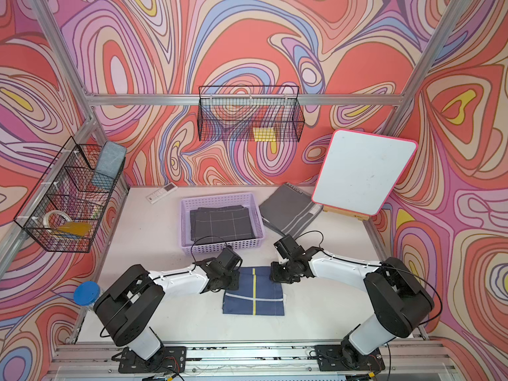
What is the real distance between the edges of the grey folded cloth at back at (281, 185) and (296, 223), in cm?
22.4
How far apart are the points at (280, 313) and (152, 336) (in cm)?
43.9
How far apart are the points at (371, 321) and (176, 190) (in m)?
0.952
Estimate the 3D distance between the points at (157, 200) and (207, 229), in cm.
31.6
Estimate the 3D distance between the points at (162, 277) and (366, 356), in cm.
57.1
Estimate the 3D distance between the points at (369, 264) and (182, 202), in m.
0.762
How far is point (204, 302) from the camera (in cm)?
86.5
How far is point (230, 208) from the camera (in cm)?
110.8
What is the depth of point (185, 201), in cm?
107.5
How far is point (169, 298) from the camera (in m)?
0.521
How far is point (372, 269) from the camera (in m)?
0.507
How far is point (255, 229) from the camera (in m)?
1.055
